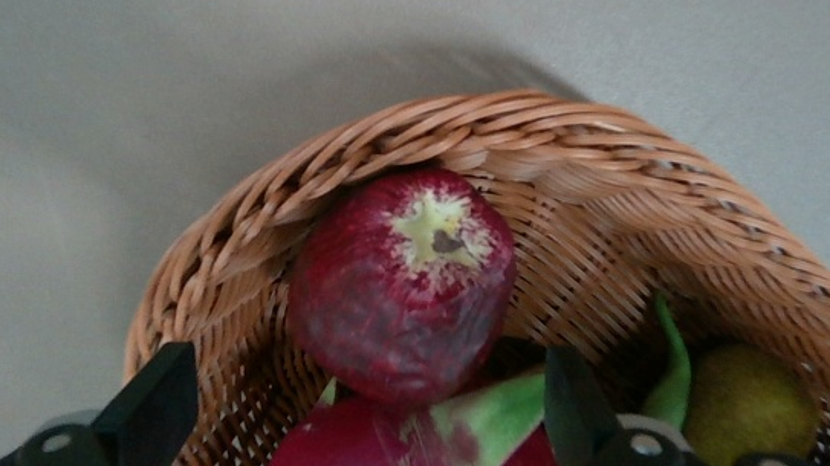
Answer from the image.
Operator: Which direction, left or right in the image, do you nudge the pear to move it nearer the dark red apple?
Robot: Left.
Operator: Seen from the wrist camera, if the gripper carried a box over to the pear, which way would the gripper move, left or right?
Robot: Right.
